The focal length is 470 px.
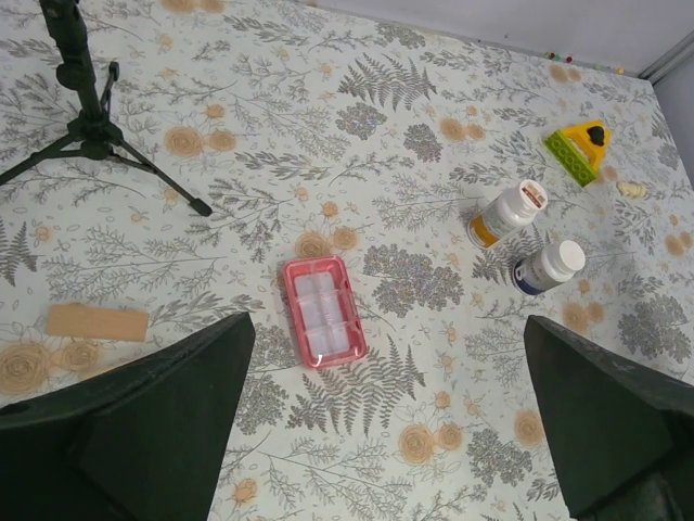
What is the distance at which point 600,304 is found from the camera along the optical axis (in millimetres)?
628

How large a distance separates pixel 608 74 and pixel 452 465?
0.776 meters

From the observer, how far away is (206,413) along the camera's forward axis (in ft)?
0.381

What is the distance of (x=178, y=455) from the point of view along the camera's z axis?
102 mm

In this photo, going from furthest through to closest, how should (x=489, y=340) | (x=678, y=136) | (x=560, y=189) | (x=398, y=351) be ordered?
1. (x=678, y=136)
2. (x=560, y=189)
3. (x=489, y=340)
4. (x=398, y=351)

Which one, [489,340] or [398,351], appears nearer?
[398,351]

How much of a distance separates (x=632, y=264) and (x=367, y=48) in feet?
1.685

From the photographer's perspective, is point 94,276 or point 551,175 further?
point 551,175

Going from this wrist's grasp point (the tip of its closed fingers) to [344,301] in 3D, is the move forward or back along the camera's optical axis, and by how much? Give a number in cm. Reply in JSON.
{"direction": "forward", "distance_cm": 35.3}

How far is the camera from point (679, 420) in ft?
0.213

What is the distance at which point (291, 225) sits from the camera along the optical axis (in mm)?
532

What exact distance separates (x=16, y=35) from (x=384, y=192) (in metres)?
0.422

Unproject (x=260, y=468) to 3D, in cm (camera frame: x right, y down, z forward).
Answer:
(-7.8, 19.1, 43.3)

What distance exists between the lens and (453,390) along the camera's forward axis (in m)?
0.516

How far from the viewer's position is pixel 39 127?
0.490 m

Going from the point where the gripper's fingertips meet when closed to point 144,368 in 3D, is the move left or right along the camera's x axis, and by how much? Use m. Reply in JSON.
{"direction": "left", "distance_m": 0.054}

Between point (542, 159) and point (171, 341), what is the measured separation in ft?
1.892

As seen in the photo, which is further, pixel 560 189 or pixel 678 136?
pixel 678 136

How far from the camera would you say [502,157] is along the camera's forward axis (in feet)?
2.206

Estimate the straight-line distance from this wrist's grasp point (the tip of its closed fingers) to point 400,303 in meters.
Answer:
0.392

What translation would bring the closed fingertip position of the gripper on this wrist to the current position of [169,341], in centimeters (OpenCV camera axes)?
(-17.7, 5.5, 30.3)

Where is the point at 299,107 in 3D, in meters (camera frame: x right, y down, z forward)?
(-0.057, -0.191, 0.594)

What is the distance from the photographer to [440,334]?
53.6 centimetres

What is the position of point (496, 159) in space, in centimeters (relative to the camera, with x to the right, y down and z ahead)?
(21.9, -14.9, 66.7)

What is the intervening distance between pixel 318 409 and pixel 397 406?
0.085 metres

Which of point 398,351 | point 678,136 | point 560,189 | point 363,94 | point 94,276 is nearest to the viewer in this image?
point 94,276

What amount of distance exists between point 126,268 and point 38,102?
19.7 centimetres
